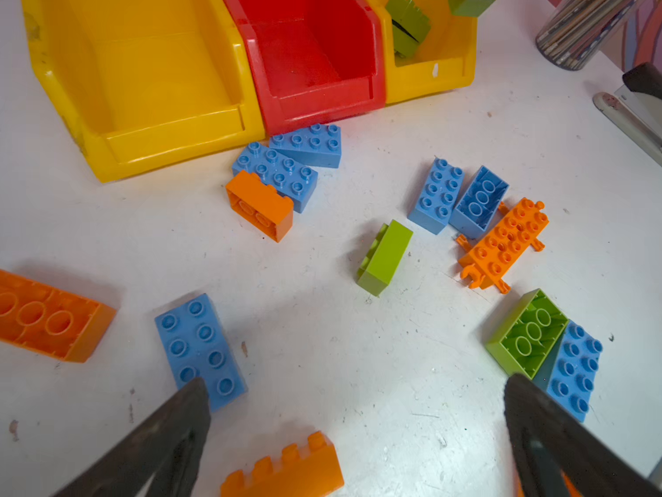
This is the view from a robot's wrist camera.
Prompt: Suppose the picture is spun 180°: on which side of the orange lego at x=16, y=311 does the orange brick at x=257, y=202 land, left or right?
Response: Left

Prompt: If a pan meant to centre the blue brick at x=189, y=329 went the wrong way, which edge of the view would the blue brick at x=189, y=329 drift toward, right or left?
Response: Left

Prompt: Relative to the gripper in the camera image, which side does the orange brick at x=257, y=202 leave unoccupied, left or right?
Response: Right

Prompt: To move the blue brick at x=189, y=329 off the picture by the shortest route, should it be slid right or left?
Response: Left

